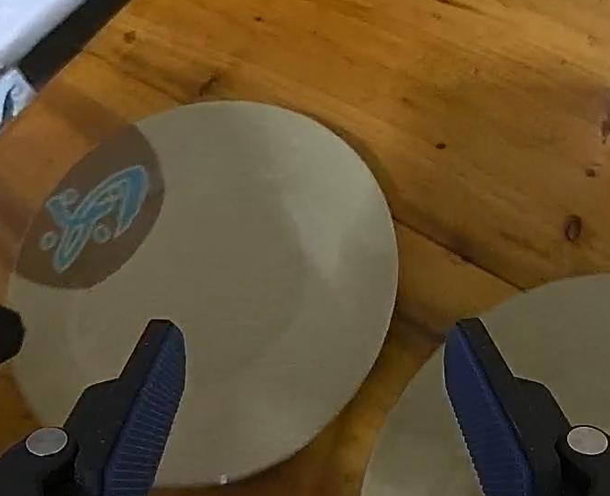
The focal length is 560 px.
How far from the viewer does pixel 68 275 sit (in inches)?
8.29

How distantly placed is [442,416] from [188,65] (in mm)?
208

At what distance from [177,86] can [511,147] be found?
16.2cm

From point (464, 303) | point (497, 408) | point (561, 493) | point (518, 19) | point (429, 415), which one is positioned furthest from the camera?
point (518, 19)

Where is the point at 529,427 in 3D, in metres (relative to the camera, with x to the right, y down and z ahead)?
(0.037, 0.030, 0.084)

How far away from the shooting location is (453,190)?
210 mm

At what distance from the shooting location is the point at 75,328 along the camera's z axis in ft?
0.660

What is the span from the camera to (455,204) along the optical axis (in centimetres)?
20.7

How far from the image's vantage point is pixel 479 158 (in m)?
0.214

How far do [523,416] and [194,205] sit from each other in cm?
16.0

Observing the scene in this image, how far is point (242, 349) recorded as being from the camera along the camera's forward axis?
7.48 inches

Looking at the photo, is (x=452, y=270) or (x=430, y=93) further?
(x=430, y=93)

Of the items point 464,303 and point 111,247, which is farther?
point 111,247

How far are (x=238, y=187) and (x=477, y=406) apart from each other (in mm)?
141

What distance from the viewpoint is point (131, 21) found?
298 mm

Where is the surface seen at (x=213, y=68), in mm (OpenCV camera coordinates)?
(-46, -88, 265)

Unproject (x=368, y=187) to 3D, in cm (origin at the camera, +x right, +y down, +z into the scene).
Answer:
(2.2, -2.1, 19.5)

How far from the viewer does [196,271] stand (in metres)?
0.207

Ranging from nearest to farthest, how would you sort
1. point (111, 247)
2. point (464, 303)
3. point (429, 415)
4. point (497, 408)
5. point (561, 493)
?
point (561, 493), point (497, 408), point (429, 415), point (464, 303), point (111, 247)

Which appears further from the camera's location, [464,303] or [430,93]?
[430,93]

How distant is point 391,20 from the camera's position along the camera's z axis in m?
0.257

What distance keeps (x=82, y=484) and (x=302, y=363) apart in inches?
4.39

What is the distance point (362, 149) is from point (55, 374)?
15.0cm
